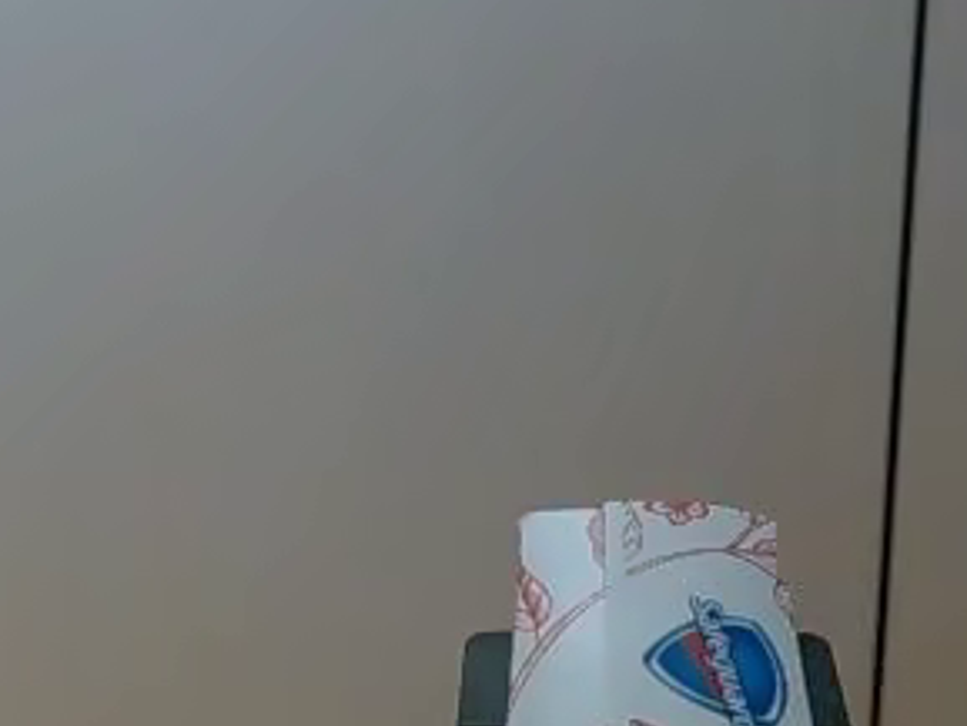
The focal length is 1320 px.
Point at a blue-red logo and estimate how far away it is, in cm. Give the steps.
Position in the image: (714, 660)
Edges: (675, 633), (784, 699)
Apparent size = √((784 - 675)² + (699 - 633)²) = 127 px
Physical size ≈ 1.5 cm
Depth = focal length · physical size / apparent size = 1320 · 1.5 / 127 = 15.6 cm
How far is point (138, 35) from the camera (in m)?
0.45
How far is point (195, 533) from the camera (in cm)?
47.4
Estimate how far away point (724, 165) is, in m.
0.44
